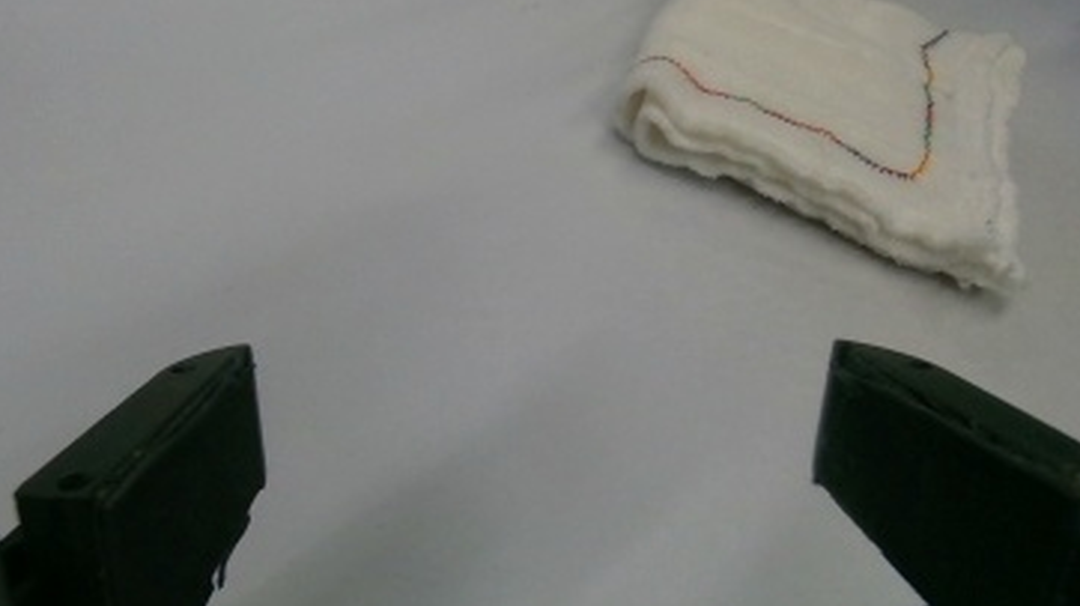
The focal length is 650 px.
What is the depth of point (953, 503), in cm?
7.0
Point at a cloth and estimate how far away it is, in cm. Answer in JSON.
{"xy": [836, 114], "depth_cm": 22.5}
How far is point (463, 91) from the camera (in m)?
0.237
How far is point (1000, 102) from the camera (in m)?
0.245
